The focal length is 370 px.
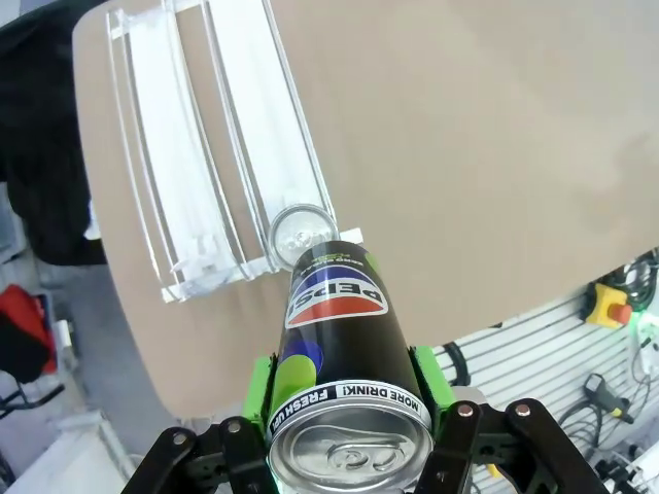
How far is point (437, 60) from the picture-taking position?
420mm

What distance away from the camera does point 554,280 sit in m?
0.473

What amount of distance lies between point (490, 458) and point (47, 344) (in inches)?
61.19

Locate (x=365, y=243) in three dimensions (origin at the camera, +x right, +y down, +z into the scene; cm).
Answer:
(3.3, -2.8, 43.9)

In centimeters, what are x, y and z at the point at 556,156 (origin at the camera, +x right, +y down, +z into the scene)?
(31.3, -15.7, 45.2)

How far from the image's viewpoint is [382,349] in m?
0.121

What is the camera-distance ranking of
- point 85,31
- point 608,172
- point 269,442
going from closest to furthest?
point 269,442 < point 85,31 < point 608,172

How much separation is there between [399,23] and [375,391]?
472 millimetres

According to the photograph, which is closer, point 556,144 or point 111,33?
point 111,33

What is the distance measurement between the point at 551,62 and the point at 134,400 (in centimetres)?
173.9

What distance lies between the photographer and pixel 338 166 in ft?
1.393

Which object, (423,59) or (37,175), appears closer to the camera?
(423,59)

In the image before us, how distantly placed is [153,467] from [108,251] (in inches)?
15.98

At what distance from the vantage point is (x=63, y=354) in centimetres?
119.3

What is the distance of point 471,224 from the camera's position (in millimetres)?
450

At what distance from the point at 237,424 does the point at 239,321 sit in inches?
13.54

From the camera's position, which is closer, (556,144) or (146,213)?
(146,213)

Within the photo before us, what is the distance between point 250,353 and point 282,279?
101 mm

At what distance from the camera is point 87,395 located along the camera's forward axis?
1.333 meters

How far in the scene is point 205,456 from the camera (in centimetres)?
9.3

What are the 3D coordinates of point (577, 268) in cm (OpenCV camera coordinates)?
(35.7, 0.2, 47.5)

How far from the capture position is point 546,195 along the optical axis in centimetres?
45.6

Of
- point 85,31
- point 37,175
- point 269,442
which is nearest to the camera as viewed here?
point 269,442
